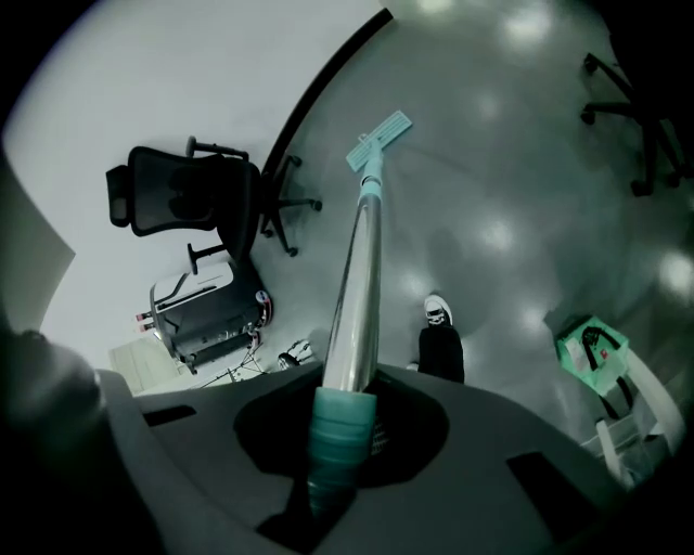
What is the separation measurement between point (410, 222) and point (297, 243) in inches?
31.92

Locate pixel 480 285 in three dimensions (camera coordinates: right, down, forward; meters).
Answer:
(0.562, 0.030, 0.576)

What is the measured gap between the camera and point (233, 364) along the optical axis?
2150mm

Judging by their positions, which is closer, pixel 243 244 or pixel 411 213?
pixel 411 213

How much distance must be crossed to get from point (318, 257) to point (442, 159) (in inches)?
34.68

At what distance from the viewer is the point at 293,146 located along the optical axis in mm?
1006

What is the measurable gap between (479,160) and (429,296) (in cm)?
62.7

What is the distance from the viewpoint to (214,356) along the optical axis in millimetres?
1692

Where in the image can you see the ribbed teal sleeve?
[337, 434]

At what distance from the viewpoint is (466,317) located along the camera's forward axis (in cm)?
63.1

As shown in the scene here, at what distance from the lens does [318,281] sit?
1.13 m

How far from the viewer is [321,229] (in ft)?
3.33

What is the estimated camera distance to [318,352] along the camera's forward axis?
1335 millimetres

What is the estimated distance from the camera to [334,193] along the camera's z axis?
0.90m

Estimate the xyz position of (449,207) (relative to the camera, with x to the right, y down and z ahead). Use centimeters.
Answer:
(43.0, -29.8, 59.1)

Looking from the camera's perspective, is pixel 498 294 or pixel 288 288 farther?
pixel 288 288

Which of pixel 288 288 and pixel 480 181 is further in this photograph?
pixel 288 288

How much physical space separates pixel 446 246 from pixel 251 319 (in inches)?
68.09
